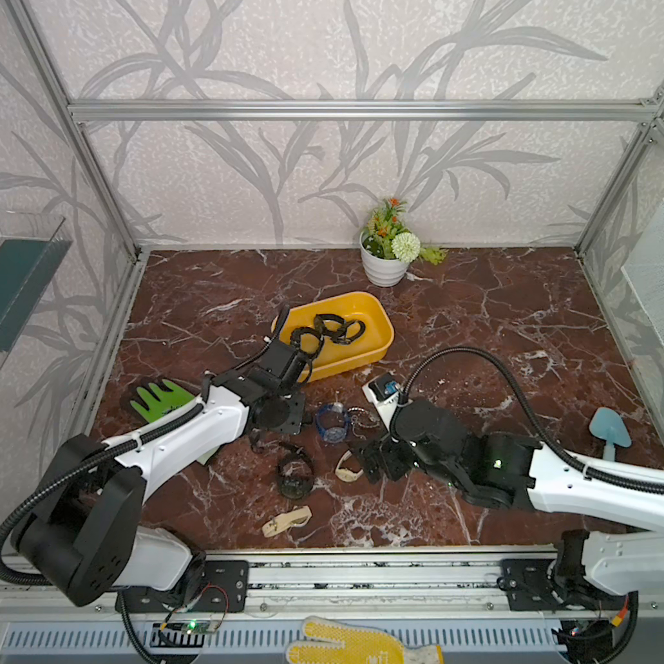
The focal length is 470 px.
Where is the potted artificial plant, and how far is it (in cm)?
(387, 247), 104.0 cm
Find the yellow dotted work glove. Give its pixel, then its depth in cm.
(324, 648), 69.6 cm
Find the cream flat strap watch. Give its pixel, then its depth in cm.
(296, 518), 80.7 cm
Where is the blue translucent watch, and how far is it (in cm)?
(334, 423), 93.7 cm
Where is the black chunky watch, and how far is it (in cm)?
(296, 480), 80.9 cm
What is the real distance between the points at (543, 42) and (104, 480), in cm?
98.8
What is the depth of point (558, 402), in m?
0.958
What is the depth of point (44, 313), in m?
0.926
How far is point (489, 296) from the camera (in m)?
1.138
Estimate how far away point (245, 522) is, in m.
0.813
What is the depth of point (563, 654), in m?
0.702
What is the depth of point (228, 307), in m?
1.115
